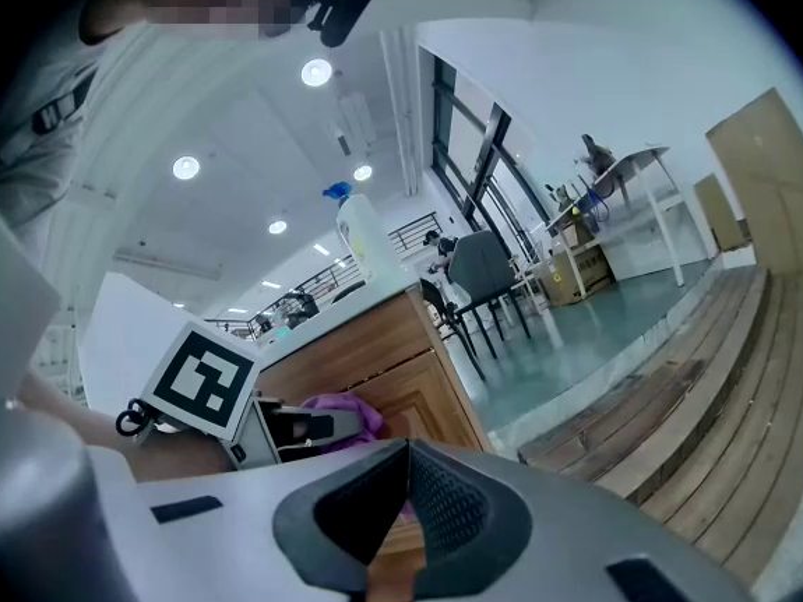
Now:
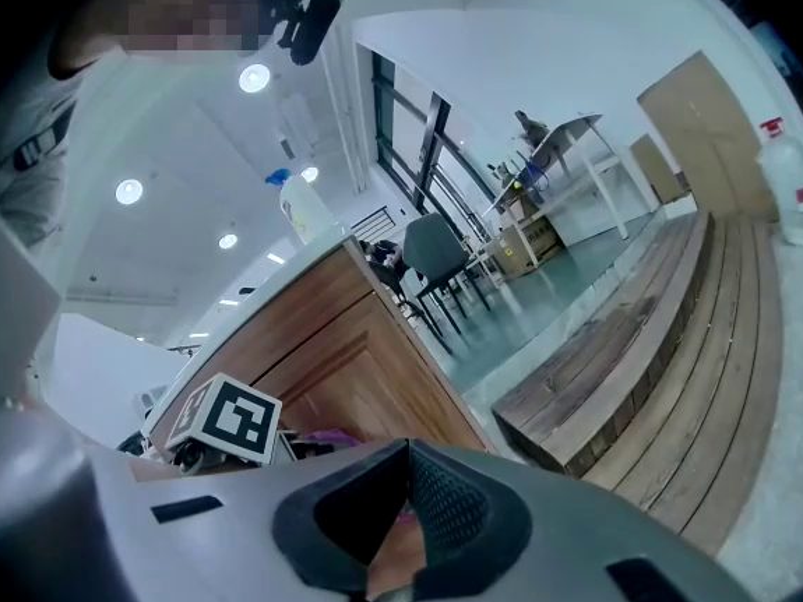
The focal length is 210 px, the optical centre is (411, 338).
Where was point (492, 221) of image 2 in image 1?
[542, 242]
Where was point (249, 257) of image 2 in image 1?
[296, 246]
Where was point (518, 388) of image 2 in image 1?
[549, 436]
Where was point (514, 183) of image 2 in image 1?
[572, 209]
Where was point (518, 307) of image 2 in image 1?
[560, 341]
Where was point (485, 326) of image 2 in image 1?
[522, 355]
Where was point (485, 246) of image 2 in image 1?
[532, 268]
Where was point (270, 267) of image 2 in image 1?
[315, 258]
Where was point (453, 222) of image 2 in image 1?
[501, 238]
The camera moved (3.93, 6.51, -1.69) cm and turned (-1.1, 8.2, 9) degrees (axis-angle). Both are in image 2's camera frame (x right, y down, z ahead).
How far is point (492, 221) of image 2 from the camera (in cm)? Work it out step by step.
Match in image 1: (542, 242)
Lens distortion: too large to triangulate
Depth ≈ 314.2 cm
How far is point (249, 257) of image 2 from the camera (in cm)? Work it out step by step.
Match in image 1: (296, 246)
Lens distortion: too large to triangulate
Depth ≈ 460.0 cm
